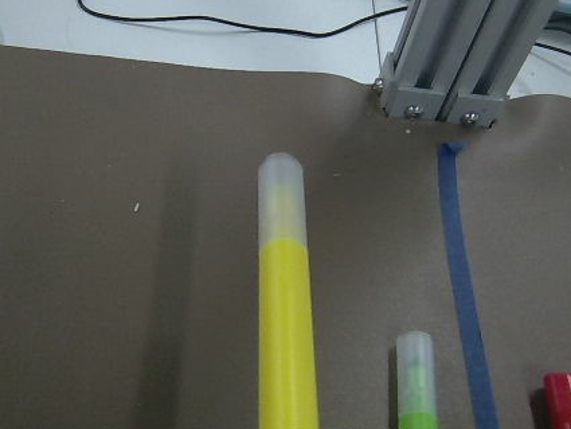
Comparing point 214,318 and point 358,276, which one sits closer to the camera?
point 214,318

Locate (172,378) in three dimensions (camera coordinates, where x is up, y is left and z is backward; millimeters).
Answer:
(-68, 47, -257)

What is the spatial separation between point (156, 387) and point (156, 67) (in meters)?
0.198

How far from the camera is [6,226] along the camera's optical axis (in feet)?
0.946

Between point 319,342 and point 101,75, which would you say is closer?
point 319,342

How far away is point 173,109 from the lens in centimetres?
35.0

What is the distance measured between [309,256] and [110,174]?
11.0 centimetres

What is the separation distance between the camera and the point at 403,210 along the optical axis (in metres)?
0.330

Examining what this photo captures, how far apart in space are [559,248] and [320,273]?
128mm

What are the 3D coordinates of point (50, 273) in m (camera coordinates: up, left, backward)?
(-0.027, 0.107, -0.278)

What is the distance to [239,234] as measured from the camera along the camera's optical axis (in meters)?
0.306

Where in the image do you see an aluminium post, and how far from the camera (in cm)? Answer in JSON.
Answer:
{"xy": [476, 8], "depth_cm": 30.7}

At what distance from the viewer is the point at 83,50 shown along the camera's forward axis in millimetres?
530

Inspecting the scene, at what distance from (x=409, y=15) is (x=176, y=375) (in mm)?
218

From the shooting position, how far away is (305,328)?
0.181 m

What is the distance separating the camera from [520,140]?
0.368 m

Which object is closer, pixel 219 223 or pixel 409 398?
pixel 409 398

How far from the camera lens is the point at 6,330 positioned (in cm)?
25.8
